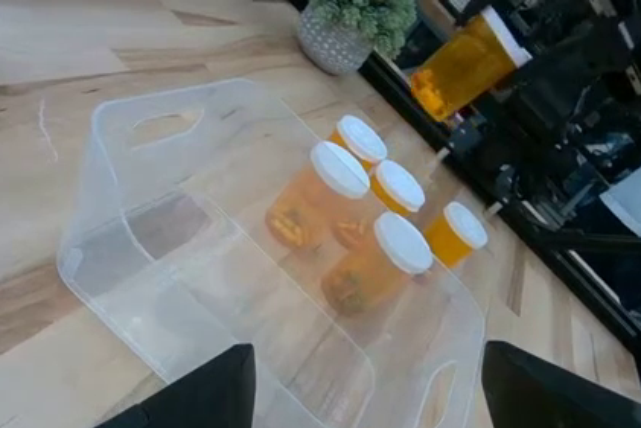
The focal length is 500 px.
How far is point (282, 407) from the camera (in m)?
0.197
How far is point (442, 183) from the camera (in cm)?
63.8
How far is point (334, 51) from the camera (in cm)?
57.8
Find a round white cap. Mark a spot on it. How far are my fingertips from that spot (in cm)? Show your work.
Where the fingertips would meet: at (375, 364), depth ≈ 11.0 cm
Round white cap: at (358, 134), depth ≈ 37.4 cm
Ahead = object depth − fingertip depth = 37.4 − 11.0 = 26.4 cm
Right of the fingertips ≈ 1.2 cm
Down from the fingertips ≈ -12.8 cm
Total distance = √(ahead² + right² + down²) = √(26.4² + 1.2² + (-12.8)²) = 29.4 cm
